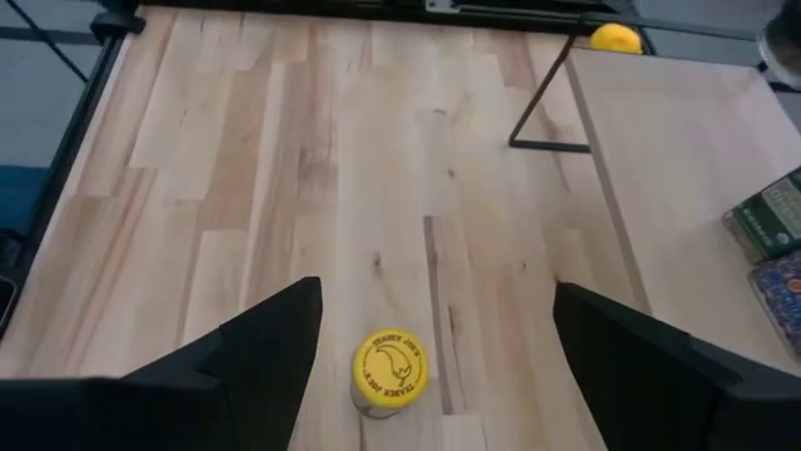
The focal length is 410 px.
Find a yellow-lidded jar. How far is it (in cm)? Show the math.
Pixel: (391, 361)
Opposite edges: (352, 373), (427, 373)
Size in pixels = 427 - 352 = 75 px
Physical size ≈ 4.7 cm
Distance = focal length · physical size / size in pixels = 410 · 4.7 / 75 = 25.7 cm
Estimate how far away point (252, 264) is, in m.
0.388
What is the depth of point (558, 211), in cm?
46.3
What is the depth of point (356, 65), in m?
0.535
